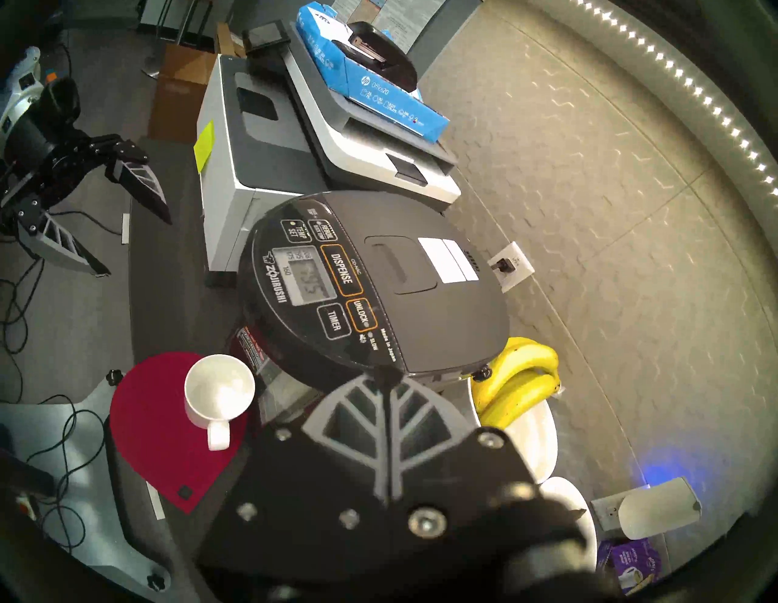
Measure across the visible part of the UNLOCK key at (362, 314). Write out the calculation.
Physical size ≈ 2.3 cm
Edge pixels: (356, 298), (368, 331)
Size in the image = sqrt((368 - 356)^2 + (331 - 298)^2) = 35 px
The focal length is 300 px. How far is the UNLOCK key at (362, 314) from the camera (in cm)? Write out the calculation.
Depth = focal length * physical size / size in the image = 300 * 2.3 / 35 = 19.7 cm
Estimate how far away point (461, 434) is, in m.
0.072
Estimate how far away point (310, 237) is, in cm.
21.2
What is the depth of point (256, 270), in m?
0.176
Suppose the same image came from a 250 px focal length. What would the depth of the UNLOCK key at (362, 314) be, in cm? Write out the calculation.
Depth = focal length * physical size / size in the image = 250 * 2.3 / 35 = 16.4 cm
